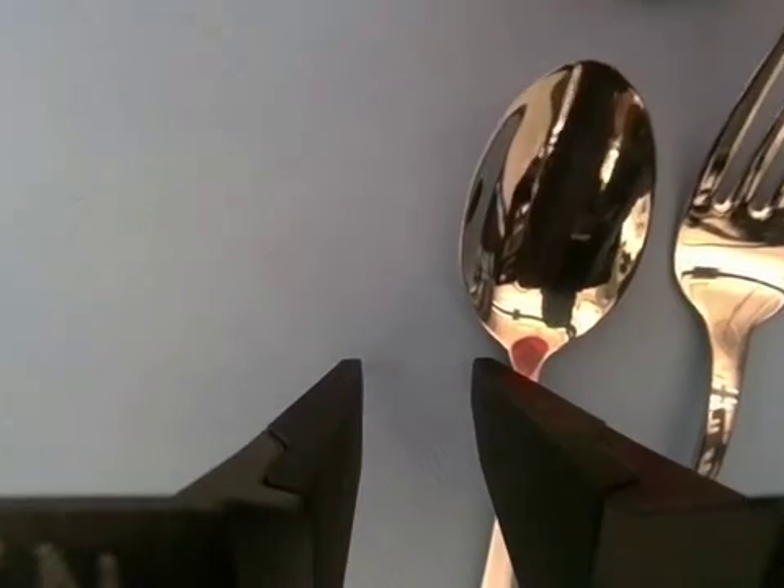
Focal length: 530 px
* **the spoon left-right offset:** 2.5 centimetres to the right.
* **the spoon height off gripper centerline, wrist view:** 3.8 centimetres up.
